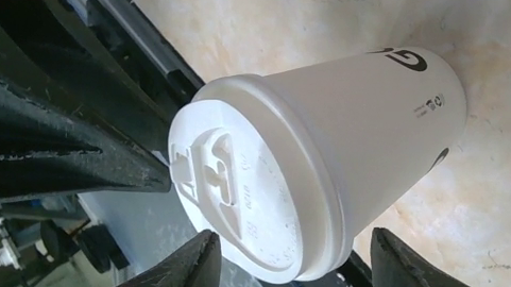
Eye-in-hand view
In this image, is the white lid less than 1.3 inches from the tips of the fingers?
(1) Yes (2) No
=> 1
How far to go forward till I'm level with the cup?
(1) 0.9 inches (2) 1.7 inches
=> 1
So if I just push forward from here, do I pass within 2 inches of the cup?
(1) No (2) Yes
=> 2
